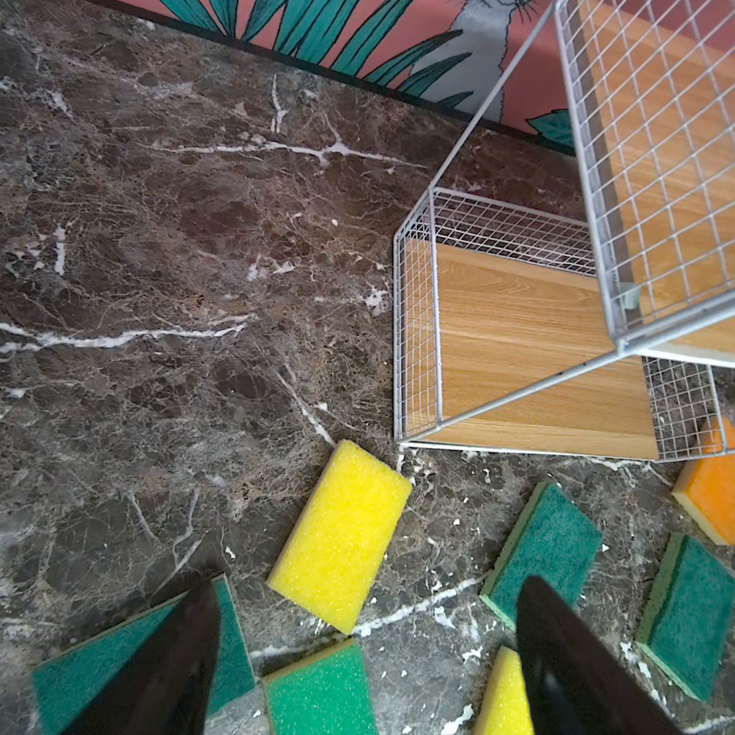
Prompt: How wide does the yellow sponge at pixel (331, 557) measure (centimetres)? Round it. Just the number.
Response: 7

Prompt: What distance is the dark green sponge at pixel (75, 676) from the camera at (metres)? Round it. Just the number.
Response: 0.27

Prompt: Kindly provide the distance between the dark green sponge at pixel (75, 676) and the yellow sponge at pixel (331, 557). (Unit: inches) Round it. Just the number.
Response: 7

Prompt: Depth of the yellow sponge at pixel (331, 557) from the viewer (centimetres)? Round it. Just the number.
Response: 33

